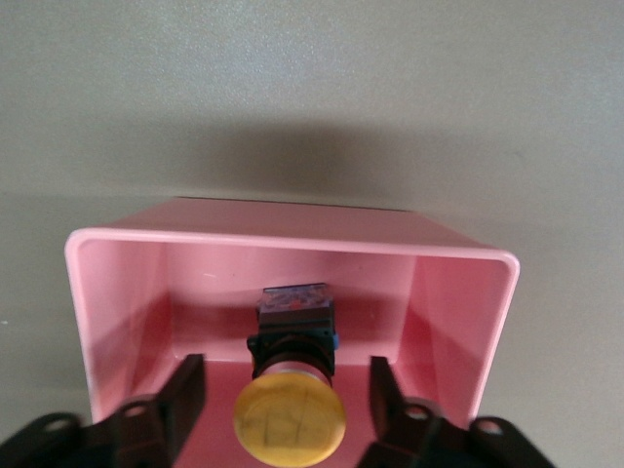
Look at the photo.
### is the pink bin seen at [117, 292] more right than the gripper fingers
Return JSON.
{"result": false}

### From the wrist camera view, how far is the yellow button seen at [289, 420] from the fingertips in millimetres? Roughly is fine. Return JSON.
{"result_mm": 40}

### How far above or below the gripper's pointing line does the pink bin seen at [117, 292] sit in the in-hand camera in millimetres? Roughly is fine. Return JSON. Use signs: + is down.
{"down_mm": -42}

